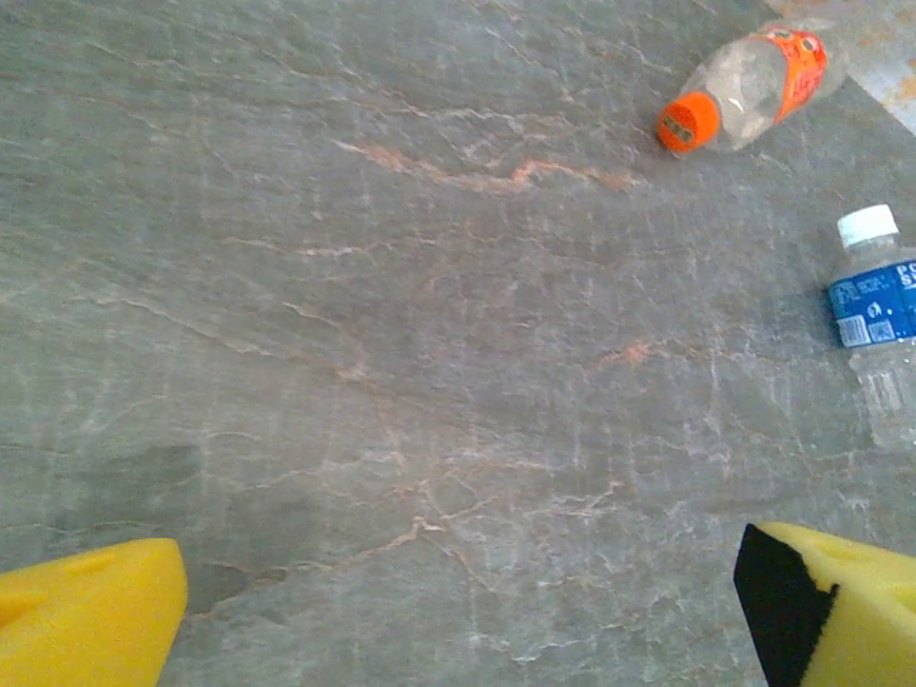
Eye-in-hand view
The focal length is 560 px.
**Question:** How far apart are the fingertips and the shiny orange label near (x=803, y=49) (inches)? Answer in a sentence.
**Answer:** The gap between the jaw tips and the shiny orange label near (x=803, y=49) is about 15.4 inches.

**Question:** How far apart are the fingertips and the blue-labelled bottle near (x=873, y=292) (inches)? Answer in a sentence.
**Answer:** The gap between the jaw tips and the blue-labelled bottle near (x=873, y=292) is about 15.2 inches.

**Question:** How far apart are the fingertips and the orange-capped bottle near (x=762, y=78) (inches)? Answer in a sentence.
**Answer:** The gap between the jaw tips and the orange-capped bottle near (x=762, y=78) is about 14.0 inches.

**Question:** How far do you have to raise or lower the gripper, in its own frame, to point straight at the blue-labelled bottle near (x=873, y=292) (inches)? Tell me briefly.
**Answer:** It's 2.1 inches down.

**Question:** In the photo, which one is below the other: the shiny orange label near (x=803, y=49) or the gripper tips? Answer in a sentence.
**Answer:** The gripper tips appear below the shiny orange label near (x=803, y=49) in the photo.

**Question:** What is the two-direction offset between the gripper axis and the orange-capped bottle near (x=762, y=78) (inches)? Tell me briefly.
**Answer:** You'd move 7.0 inches right and 2.8 inches up.

